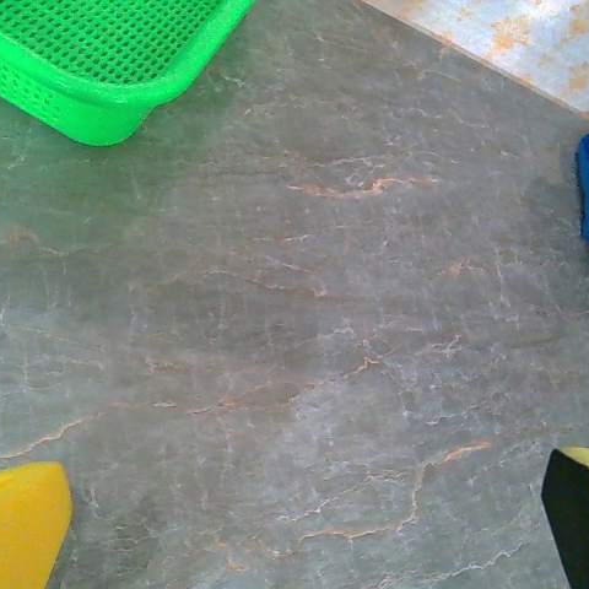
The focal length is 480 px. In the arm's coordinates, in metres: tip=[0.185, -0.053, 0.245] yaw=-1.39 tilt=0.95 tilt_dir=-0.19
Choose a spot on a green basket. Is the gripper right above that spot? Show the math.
Green basket: at (87, 66)
Spot straight below the gripper: (134, 497)
Error right in the image ≈ -0.076 m
Error up in the image ≈ 0.317 m
Image right, in the arm's axes = (cos(yaw), sin(yaw)) = (cos(-1.39), sin(-1.39)) = (0.180, -0.984)
Image up, in the arm's axes = (-sin(yaw), cos(yaw)) = (0.984, 0.180)
Move = error right × image right + error up × image up = -0.076 × (0.180, -0.984) + 0.317 × (0.984, 0.180) = (0.298, 0.132) m
Target = tip + move = (0.185, -0.053) + (0.298, 0.132) = (0.483, 0.079) m
Length of the move = √(0.298² + 0.132²) = 0.326 m
Lined up (within 0.02 m)? 0.326 ≥ 0.02, so no
